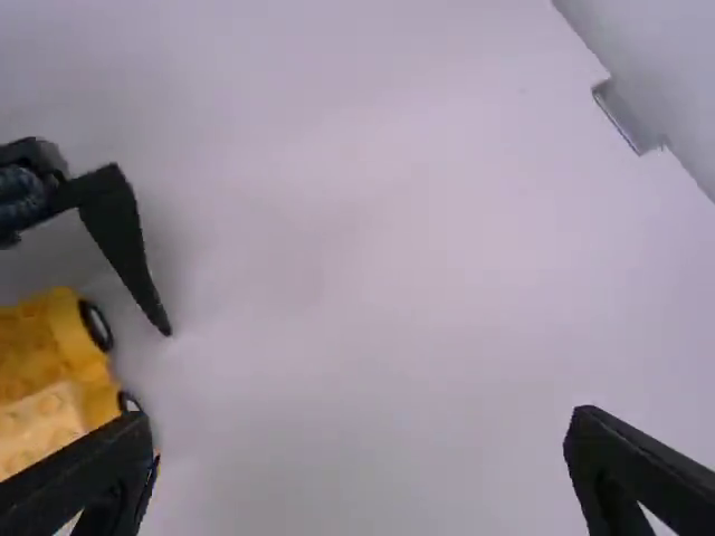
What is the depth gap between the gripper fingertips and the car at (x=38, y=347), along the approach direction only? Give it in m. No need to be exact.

0.09 m

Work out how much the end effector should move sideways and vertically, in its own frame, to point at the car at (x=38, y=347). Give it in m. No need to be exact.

left 0.14 m and down 0.04 m

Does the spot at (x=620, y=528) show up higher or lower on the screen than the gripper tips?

lower

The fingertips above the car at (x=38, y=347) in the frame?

no

